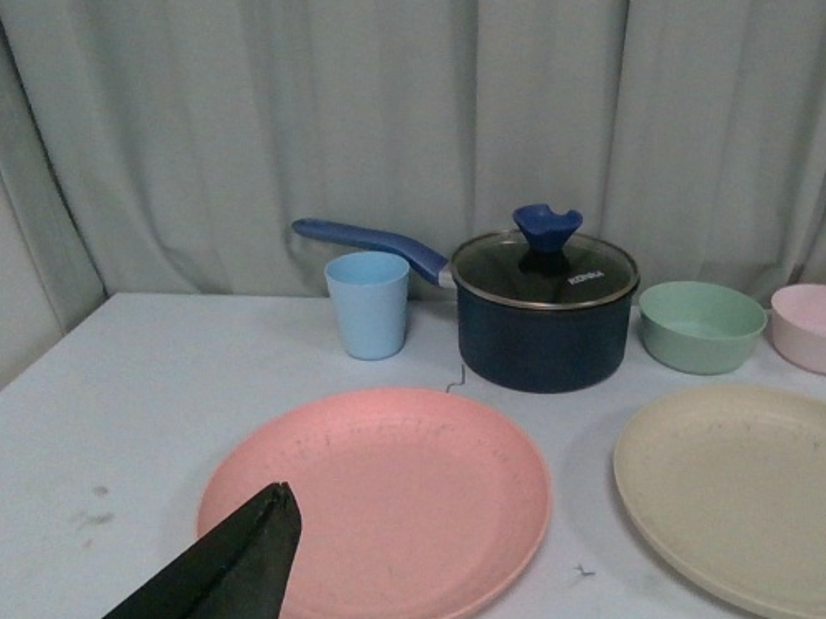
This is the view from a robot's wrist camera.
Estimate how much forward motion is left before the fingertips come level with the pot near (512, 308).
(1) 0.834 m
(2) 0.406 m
2

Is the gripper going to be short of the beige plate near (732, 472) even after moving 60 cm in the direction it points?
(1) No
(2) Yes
1

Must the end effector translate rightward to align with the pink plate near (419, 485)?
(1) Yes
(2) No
2

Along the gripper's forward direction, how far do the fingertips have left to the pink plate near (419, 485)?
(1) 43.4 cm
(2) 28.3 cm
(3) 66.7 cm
2

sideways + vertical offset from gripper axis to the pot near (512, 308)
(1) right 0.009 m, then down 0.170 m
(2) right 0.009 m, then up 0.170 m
1

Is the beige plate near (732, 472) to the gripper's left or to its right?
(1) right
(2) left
1

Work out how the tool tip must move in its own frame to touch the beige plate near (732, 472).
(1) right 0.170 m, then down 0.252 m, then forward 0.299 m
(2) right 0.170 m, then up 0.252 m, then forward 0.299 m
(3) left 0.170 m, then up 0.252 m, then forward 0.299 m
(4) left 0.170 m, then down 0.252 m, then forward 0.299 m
1

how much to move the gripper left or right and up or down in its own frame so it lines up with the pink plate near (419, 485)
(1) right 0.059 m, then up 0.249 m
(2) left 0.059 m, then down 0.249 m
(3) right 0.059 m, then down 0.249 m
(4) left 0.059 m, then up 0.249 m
2

